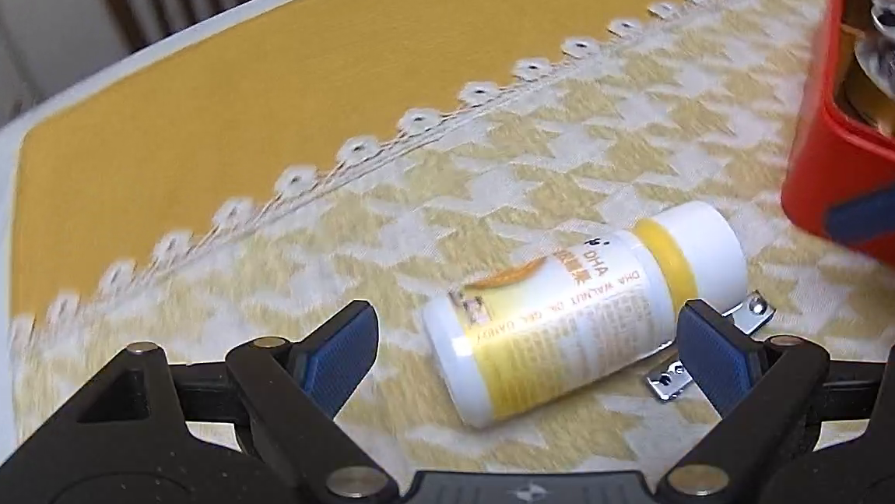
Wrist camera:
Q: More than 9cm wide: is that true of the yellow-and-white bottle near <545, 327>? Reply YES or NO.
A: NO.
Q: Can you tell how far the yellow-and-white bottle near <545, 327> is from the camera?
A: About 16.6cm.
